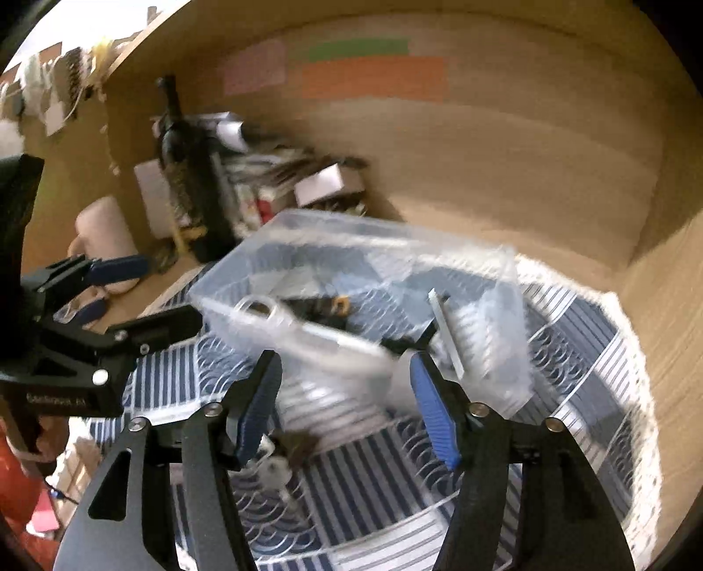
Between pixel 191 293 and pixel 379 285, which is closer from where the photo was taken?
pixel 191 293

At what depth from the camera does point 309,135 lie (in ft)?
1.213

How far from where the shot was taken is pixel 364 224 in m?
0.275

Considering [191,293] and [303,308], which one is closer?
[191,293]

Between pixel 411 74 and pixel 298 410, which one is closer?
pixel 298 410

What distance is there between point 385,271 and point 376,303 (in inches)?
2.19

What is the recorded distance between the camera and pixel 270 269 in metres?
0.319

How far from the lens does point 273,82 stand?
12.93 inches

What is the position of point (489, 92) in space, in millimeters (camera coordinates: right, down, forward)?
(171, -235, 221)

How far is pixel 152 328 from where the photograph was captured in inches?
4.15

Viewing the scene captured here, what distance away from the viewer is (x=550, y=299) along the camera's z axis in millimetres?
255

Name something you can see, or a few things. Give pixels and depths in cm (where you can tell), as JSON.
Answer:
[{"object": "cream mug", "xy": [103, 233]}, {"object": "flat metal strip", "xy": [446, 334], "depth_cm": 23.3}, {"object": "clear plastic box", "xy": [475, 272]}, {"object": "blue-and-white patterned cloth", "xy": [378, 492], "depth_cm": 14.6}, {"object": "dark wine bottle", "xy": [185, 158], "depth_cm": 27.4}]

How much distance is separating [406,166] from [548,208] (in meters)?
0.204

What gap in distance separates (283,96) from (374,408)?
1.443 feet

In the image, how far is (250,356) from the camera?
238 millimetres

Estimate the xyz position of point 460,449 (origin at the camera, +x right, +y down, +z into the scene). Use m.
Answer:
(0.031, 0.043, 0.060)

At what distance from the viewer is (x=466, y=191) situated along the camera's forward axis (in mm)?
320

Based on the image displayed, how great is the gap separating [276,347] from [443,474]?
0.160 m
